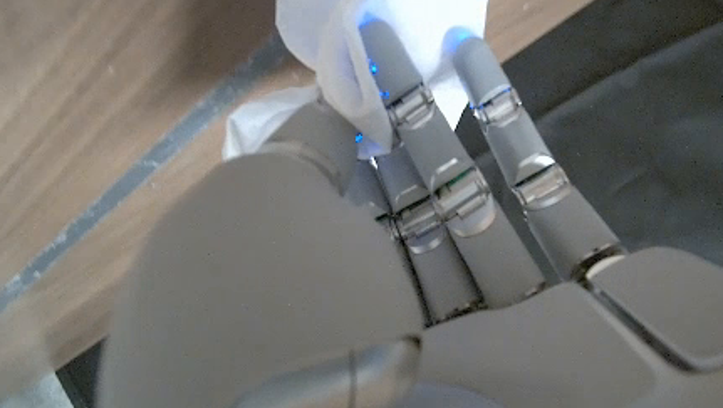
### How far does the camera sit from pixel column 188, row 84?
around 0.193 m

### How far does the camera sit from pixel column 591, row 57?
around 0.357 m

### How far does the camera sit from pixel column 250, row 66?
around 0.201 m

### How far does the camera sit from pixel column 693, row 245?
around 0.321 m

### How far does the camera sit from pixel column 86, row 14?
around 0.137 m

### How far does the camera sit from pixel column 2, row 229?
around 0.233 m

